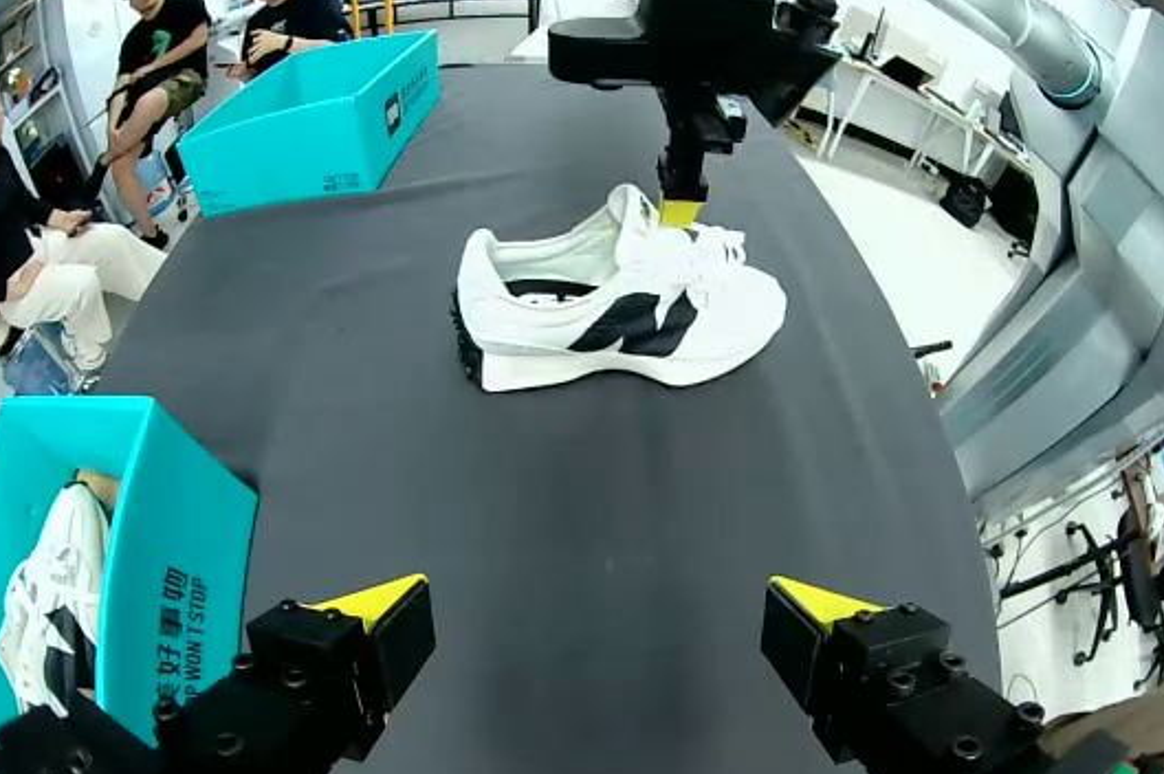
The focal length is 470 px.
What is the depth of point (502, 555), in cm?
29.7
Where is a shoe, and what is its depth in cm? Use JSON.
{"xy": [628, 293], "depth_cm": 32.0}
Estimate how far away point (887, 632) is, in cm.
6.6
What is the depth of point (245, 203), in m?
0.449
